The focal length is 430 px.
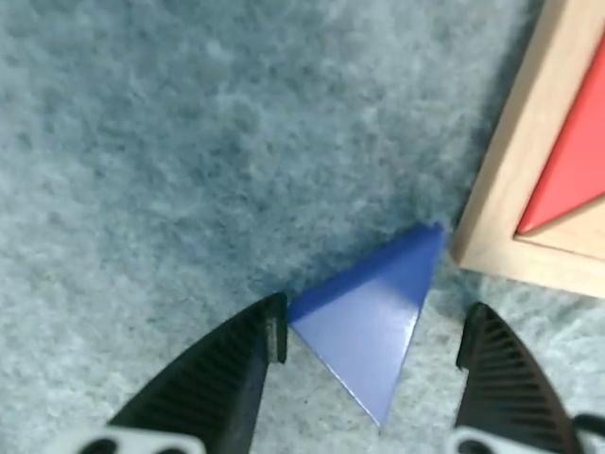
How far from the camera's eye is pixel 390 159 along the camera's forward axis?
4.01 inches

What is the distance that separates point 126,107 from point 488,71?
0.08 m

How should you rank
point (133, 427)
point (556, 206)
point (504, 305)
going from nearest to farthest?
1. point (133, 427)
2. point (556, 206)
3. point (504, 305)

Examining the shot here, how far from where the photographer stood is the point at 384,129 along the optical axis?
0.10m

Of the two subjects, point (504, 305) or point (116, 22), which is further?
point (504, 305)

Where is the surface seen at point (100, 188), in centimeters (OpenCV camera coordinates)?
(-5.3, -1.0, 10.7)

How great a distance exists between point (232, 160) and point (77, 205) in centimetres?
4.2

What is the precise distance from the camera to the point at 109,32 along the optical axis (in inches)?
3.63

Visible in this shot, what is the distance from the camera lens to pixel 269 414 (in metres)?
0.14

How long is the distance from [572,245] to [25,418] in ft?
0.55

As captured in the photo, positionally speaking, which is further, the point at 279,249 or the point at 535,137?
the point at 279,249

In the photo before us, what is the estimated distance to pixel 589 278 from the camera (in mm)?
104

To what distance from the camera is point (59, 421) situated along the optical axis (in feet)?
0.45

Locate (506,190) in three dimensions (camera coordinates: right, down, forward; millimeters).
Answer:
(43, -8, 95)

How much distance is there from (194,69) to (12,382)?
0.11 m

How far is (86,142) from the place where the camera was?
0.335ft

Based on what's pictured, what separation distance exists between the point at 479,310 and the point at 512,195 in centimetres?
3.2

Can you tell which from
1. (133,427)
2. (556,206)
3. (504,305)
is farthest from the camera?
(504,305)

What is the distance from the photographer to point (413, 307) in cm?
11.0

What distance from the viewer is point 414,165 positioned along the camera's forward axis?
0.10m

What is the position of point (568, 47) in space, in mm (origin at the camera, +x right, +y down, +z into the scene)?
(50, -35, 83)

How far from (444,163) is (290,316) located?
0.06 m

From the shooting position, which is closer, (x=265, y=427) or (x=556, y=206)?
(x=556, y=206)
